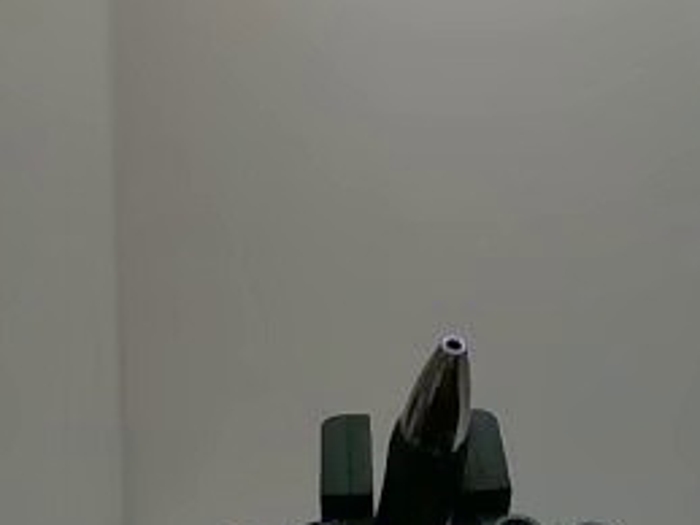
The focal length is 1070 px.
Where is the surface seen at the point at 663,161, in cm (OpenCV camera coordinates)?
(18.0, -5.9, 60.5)

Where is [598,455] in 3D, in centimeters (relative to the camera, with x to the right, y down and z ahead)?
(15.2, 11.6, 66.3)

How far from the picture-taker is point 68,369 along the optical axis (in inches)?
37.04

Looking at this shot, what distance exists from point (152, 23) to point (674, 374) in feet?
1.750

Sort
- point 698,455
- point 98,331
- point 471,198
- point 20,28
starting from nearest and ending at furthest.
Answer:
point 698,455, point 471,198, point 20,28, point 98,331

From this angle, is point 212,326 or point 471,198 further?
point 212,326

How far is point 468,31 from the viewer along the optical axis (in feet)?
2.241

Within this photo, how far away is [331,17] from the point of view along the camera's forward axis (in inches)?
30.10

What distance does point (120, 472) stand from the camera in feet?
3.253

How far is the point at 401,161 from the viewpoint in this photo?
736 mm

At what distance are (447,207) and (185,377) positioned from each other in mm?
327

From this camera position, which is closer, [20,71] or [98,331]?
[20,71]

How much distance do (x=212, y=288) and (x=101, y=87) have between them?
0.673 feet

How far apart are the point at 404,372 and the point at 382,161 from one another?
0.148m

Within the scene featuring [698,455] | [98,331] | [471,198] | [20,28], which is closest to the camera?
[698,455]

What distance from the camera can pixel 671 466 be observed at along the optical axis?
0.630 meters

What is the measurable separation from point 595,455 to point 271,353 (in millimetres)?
286

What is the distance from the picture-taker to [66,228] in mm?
922

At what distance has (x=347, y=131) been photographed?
0.766 meters

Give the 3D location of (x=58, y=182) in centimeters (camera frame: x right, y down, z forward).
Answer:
(-24.7, -6.9, 91.1)

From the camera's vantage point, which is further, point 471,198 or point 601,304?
point 471,198

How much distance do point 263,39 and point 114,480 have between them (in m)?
0.426

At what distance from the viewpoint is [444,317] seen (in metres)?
0.728
